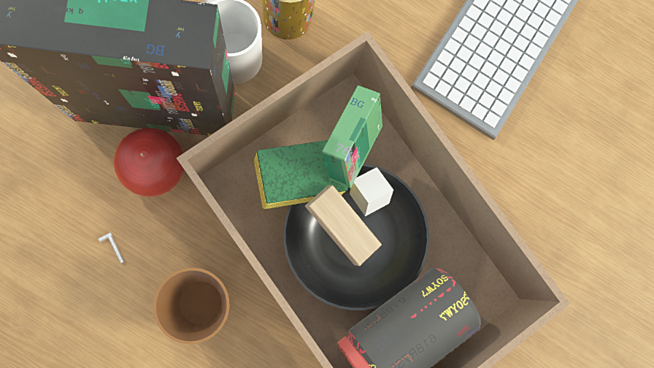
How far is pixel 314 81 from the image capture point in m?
0.745

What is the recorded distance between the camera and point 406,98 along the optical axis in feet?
2.404

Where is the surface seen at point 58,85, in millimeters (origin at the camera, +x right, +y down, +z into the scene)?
(-274, -100, 651)

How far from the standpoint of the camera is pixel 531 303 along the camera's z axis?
766 mm

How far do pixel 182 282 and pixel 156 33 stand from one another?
31.5 centimetres

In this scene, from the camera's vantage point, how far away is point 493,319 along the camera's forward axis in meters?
0.810

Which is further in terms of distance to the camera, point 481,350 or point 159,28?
point 481,350

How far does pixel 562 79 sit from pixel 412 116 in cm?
26.0

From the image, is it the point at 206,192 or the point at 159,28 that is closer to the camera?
the point at 159,28

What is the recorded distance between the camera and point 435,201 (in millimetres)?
827

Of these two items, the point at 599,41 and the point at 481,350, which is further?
the point at 599,41

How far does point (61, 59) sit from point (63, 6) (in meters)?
0.046

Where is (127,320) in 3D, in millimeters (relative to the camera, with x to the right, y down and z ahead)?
(-243, 167, 775)

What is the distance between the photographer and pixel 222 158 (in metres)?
0.794

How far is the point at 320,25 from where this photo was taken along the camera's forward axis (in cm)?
85.4

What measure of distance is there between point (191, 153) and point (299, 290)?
8.87 inches

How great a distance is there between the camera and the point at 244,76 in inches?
31.88
